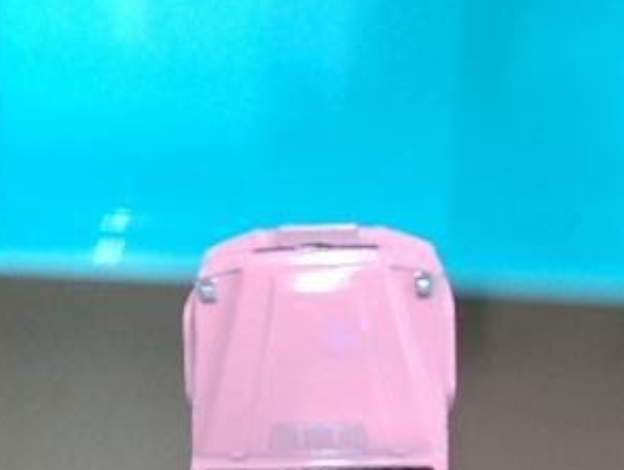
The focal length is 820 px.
**Question:** Find the depth of pixel [132, 346]. Answer in centimetres. No need to be exact.
**Answer:** roughly 33 centimeters

**Question:** Find the depth of the jeep at [320, 386]. Answer in centimetres. No need to be exact.
**Answer:** roughly 16 centimeters

**Question:** Find the depth of pixel [5, 432]. Answer in centimetres. No need to be exact.
**Answer:** roughly 33 centimeters

**Question:** Find the depth of pixel [254, 113]. Answer in centimetres. No need to be exact.
**Answer:** roughly 33 centimeters

**Question:** Find the depth of pixel [102, 172]. Answer in centimetres. No need to be exact.
**Answer:** roughly 33 centimeters

**Question:** Find the depth of pixel [612, 418]. Answer in centimetres. No need to be exact.
**Answer:** roughly 34 centimeters

**Question:** So how far away from us is pixel [108, 418] in this picture? Answer in centimetres. No need to be exact.
**Answer:** roughly 33 centimeters

**Question:** Distance of pixel [386, 221] from the lens? Answer in centimetres. No need to be exact.
**Answer:** roughly 33 centimeters

